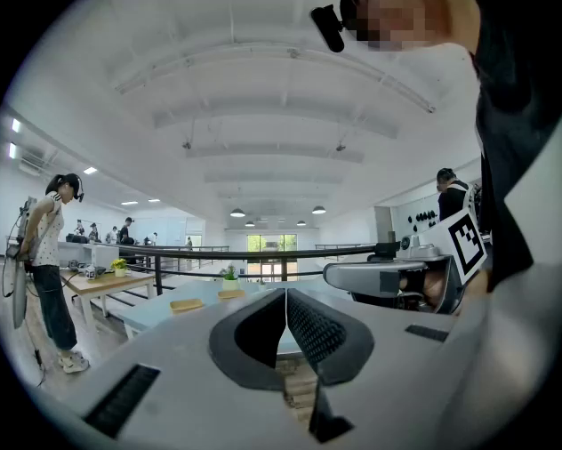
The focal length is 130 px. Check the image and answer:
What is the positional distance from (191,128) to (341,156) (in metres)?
4.047

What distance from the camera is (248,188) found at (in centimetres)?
500.6

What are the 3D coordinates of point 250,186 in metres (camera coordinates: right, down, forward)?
(-1.153, -1.454, 4.870)

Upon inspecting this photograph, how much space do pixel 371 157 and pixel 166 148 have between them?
18.776 ft

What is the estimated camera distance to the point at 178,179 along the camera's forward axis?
302.2 centimetres

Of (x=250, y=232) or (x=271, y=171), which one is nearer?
(x=271, y=171)

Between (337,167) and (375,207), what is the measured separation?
198.0cm

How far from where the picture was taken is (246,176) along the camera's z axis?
445.3 centimetres

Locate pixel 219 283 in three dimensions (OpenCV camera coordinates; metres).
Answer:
(-0.517, 0.490, 1.023)

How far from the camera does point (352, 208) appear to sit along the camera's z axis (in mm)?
4598

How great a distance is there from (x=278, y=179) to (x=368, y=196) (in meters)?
3.124

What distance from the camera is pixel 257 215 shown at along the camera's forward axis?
6474 millimetres

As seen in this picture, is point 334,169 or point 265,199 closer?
point 334,169

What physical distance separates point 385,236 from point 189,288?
5.358 meters

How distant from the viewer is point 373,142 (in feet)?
9.684

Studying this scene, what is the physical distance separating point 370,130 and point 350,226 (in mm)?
3549

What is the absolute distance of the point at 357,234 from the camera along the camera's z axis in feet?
15.406

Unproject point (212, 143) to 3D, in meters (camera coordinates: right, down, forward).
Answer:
(-1.796, -2.111, 2.954)

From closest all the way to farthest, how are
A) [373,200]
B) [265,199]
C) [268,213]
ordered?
[373,200], [265,199], [268,213]

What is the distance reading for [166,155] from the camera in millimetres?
2431

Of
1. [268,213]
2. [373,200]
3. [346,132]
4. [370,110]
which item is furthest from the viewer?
[268,213]

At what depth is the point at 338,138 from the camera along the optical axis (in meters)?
2.981

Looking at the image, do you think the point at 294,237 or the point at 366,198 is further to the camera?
the point at 294,237
